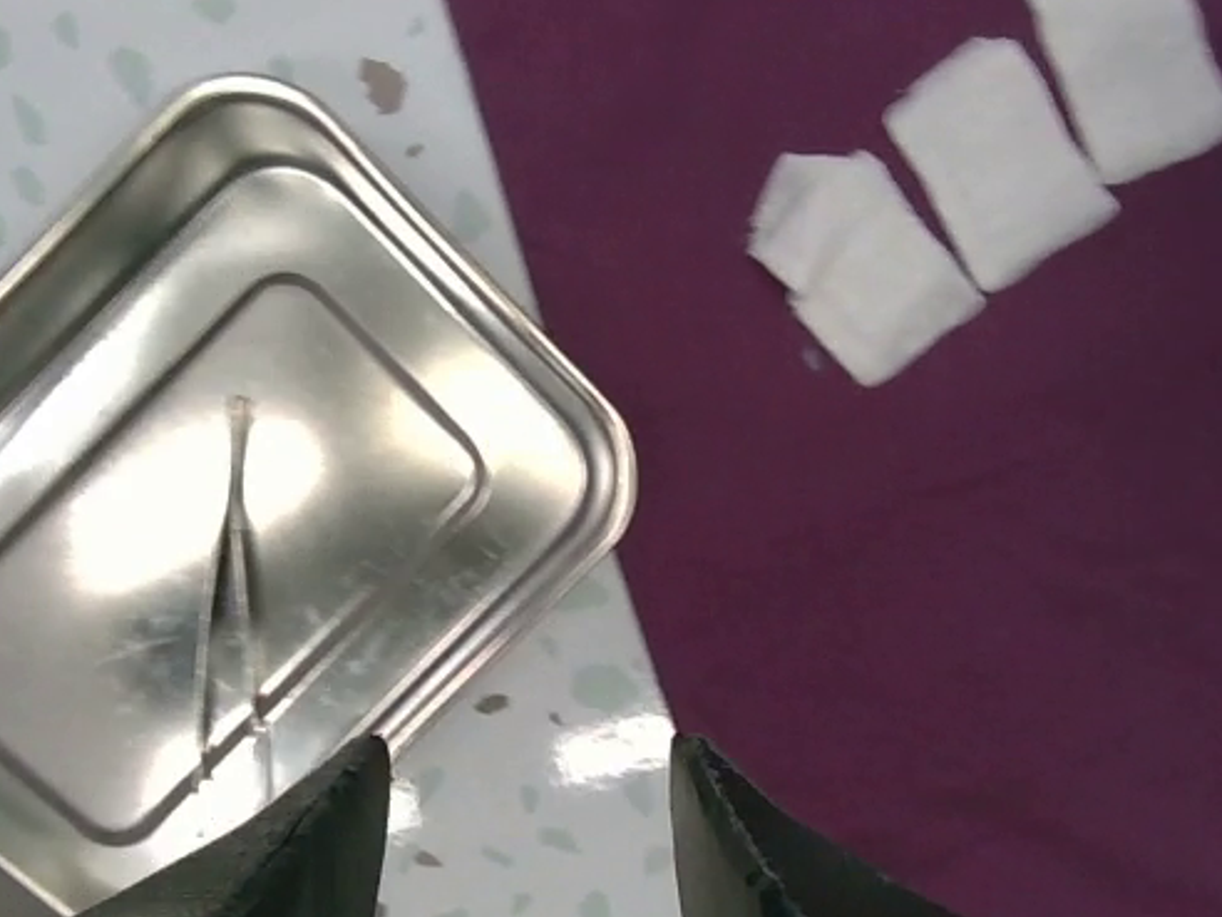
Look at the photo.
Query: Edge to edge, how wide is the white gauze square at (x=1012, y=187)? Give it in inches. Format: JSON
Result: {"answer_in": 1.9}
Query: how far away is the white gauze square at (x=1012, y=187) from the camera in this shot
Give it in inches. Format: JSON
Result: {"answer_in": 12.0}
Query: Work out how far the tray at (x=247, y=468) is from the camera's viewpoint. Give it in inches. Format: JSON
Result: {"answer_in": 11.5}
